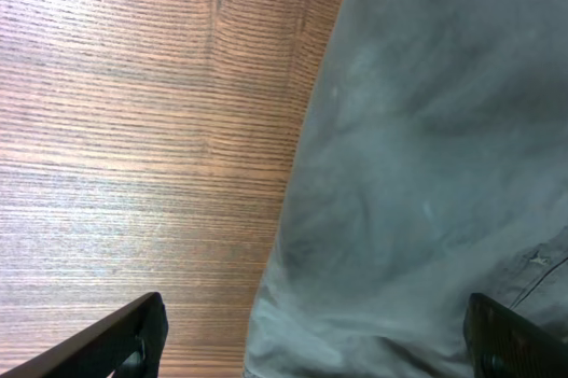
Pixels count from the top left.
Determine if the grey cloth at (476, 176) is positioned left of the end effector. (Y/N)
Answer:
N.
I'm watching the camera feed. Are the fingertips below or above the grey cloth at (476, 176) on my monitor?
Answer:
Below.
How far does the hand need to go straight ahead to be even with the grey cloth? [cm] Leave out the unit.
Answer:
11.6
